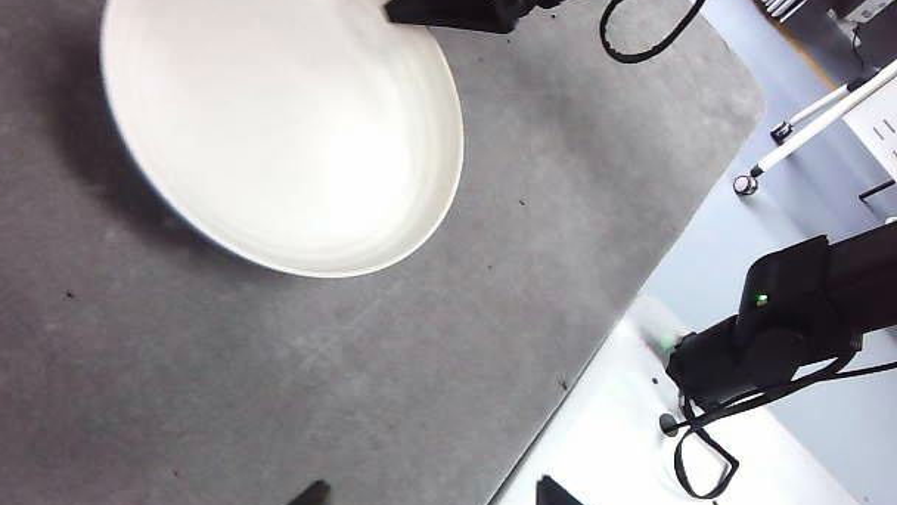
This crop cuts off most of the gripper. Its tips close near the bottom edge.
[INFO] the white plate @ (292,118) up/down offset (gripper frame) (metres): 0.05 up
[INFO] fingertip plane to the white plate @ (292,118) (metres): 0.38
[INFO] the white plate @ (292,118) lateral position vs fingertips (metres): 0.10 to the left
